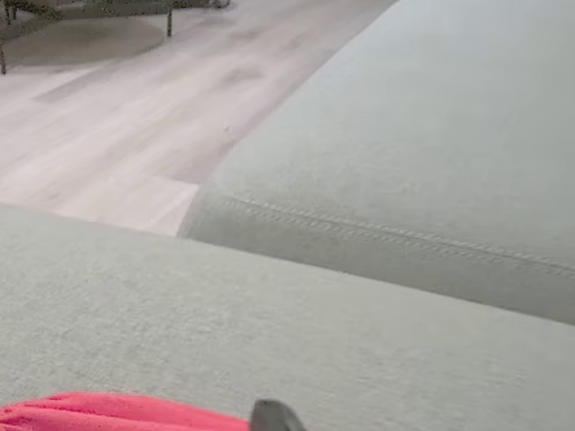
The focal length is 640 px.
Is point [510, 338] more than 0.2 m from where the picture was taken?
yes

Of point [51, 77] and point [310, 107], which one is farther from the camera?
point [51, 77]

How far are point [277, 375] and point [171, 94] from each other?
1.79 m

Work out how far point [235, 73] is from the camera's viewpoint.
2.24 m

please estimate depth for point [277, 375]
0.31 m

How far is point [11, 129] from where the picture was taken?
1.69 m

